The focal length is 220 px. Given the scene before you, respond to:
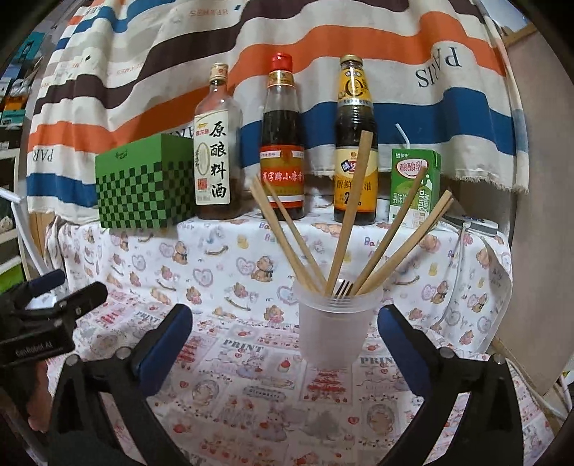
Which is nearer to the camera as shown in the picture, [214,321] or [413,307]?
[413,307]

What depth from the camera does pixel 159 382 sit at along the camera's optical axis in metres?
0.064

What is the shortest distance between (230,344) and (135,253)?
0.229m

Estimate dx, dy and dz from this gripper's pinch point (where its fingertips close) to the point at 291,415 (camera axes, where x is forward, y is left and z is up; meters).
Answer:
(0.027, -0.005, -0.124)

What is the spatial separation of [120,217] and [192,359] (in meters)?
0.244

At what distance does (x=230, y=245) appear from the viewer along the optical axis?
288 mm

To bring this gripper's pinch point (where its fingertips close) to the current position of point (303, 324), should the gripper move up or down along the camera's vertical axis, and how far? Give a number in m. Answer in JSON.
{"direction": "down", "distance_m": 0.051}

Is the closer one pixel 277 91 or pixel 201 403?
pixel 201 403

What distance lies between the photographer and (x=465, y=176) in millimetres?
184

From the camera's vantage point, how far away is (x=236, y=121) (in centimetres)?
28.8

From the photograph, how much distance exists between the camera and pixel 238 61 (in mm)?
273

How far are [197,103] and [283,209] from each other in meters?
0.299

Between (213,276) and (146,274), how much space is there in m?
0.138

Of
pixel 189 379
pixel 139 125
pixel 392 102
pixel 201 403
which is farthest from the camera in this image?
pixel 139 125

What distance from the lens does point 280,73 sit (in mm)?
247

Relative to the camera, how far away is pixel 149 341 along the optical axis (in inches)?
2.72

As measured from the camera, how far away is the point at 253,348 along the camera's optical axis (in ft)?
0.832

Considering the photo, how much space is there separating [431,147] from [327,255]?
23.7 centimetres

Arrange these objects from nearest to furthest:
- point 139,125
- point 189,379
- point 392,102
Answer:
point 189,379 → point 392,102 → point 139,125

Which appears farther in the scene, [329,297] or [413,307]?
[413,307]

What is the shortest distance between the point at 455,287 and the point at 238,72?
47.9cm

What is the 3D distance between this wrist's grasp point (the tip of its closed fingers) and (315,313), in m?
0.079

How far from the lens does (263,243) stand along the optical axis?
0.280 meters

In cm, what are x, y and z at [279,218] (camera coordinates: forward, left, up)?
(29.7, 0.8, 3.2)

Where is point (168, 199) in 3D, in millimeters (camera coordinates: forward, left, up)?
(270, 161, 58)

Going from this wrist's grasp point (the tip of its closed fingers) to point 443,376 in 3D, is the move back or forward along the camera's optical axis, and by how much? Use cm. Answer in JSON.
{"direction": "back", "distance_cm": 7.9}

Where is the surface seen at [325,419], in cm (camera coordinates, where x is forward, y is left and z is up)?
(15.0, -3.7, -16.3)
